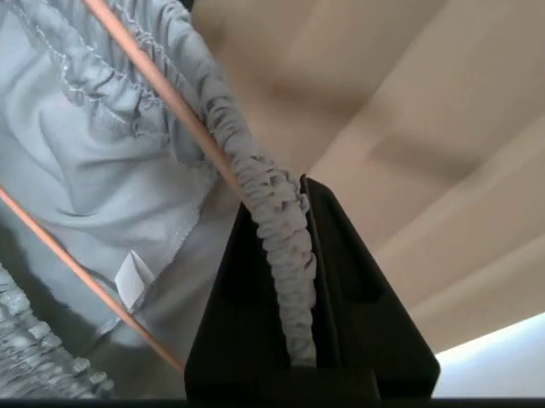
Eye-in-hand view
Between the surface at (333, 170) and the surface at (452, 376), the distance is 73 cm.
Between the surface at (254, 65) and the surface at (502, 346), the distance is 86 cm.
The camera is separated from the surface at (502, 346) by 83 cm.
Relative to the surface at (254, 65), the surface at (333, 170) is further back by 14 cm.
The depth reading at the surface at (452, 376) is 88 cm.
